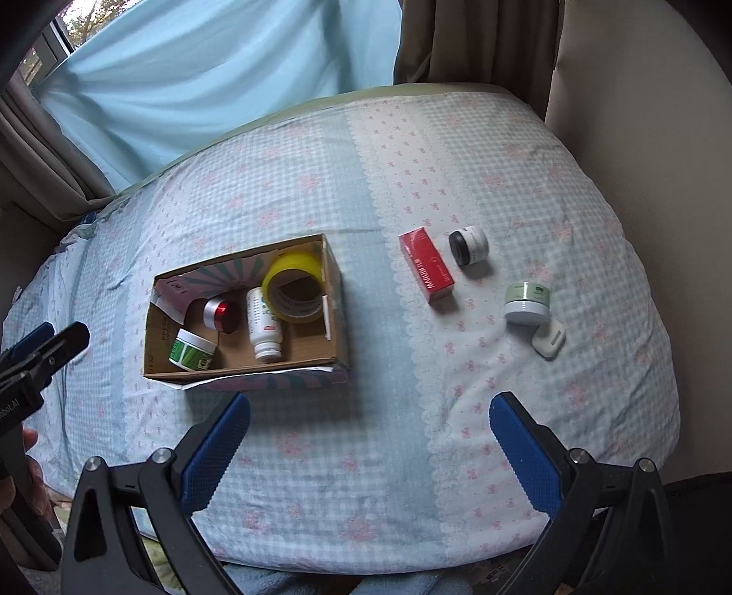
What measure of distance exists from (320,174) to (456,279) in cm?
33.1

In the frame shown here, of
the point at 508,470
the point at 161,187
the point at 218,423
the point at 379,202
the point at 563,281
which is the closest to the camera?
the point at 218,423

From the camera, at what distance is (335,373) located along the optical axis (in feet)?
1.08

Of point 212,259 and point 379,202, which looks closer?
point 212,259

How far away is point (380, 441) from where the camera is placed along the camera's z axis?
34.0cm

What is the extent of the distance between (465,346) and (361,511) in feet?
0.88

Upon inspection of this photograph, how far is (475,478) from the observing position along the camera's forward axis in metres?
0.30

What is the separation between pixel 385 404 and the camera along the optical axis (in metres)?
0.36

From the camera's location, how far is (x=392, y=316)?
0.41m

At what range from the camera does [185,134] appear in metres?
0.79

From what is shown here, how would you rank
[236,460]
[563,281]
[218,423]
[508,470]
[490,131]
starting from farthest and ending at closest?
[490,131] > [563,281] > [236,460] > [508,470] > [218,423]

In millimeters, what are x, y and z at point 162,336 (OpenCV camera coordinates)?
(-333, 59, 377)

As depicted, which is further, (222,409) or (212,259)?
(212,259)

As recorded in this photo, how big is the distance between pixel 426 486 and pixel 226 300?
0.40 metres

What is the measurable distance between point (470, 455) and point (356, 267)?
32.3cm

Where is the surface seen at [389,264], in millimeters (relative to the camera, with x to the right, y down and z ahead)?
(36, -51, 438)

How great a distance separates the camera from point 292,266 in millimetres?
349

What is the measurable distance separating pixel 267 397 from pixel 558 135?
3.458ft

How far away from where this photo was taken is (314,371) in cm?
30.4

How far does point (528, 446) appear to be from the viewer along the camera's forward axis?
7.3 centimetres

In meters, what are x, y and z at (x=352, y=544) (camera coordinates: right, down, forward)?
(-0.020, 0.334, 0.279)

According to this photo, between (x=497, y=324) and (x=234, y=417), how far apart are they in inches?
14.69

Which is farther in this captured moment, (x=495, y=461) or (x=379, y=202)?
(x=379, y=202)
